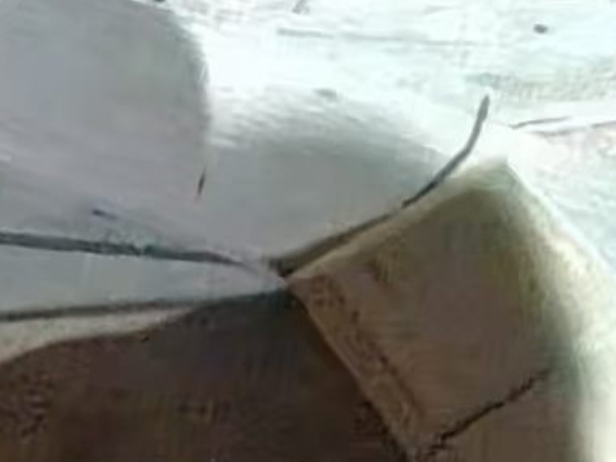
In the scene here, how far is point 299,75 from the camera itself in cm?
56.8

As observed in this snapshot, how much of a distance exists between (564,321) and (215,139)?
0.663 ft

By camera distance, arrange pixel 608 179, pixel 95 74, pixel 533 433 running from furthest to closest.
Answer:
1. pixel 95 74
2. pixel 608 179
3. pixel 533 433

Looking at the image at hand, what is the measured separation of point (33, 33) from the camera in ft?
1.97

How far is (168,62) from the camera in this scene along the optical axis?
0.58 meters

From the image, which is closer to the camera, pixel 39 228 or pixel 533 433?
pixel 533 433

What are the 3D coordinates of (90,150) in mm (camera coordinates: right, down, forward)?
(-104, -38, 561)

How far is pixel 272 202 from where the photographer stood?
53.5 cm

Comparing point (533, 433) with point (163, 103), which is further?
point (163, 103)

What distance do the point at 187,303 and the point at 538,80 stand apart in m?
0.20

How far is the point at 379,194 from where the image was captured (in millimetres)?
526

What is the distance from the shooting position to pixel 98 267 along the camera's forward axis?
54.8 centimetres

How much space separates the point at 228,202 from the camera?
541mm

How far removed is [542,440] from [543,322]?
0.144 ft

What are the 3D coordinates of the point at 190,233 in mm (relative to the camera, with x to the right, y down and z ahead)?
(-54, 1, 544)

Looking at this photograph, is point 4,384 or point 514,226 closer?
point 514,226

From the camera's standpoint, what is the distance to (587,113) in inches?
22.14

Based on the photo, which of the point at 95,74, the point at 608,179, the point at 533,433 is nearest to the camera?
the point at 533,433

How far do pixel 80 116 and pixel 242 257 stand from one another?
11.1 cm

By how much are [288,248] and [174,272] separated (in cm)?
5.5

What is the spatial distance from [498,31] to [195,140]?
0.547 feet

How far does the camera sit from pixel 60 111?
57.3 centimetres

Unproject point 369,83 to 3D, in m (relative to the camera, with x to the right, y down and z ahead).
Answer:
(0.030, -0.071, 0.561)
